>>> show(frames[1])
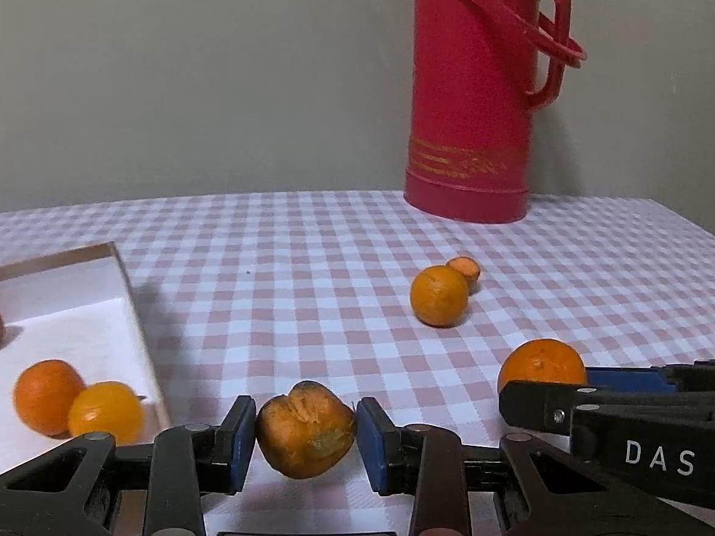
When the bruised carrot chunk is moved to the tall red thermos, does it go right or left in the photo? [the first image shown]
Right.
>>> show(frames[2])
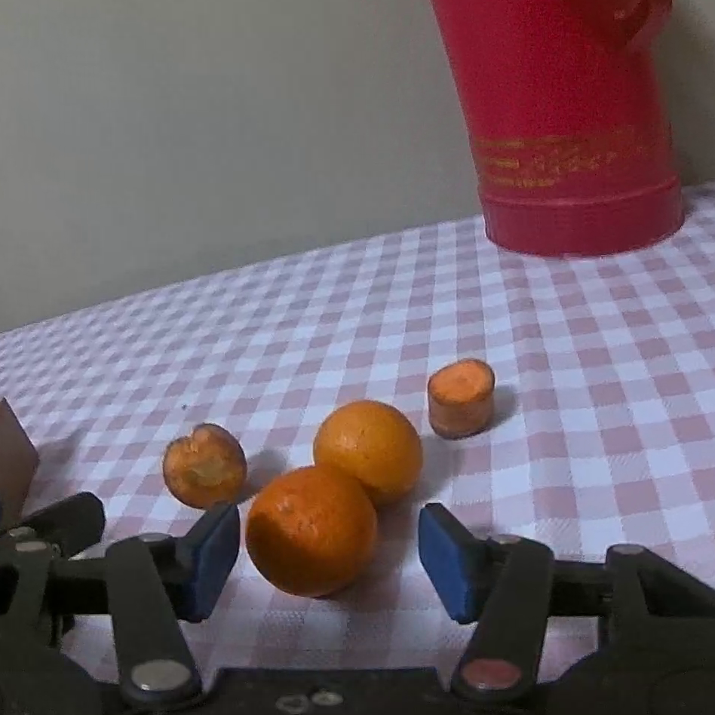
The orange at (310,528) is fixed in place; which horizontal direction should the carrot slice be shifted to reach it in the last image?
Left.
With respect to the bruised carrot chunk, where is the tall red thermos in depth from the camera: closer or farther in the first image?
Farther.
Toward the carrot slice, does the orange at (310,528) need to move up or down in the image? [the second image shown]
Up.
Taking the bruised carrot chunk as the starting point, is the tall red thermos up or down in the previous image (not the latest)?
Up.
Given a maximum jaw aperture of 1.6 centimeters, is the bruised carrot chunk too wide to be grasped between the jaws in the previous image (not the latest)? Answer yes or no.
Yes.
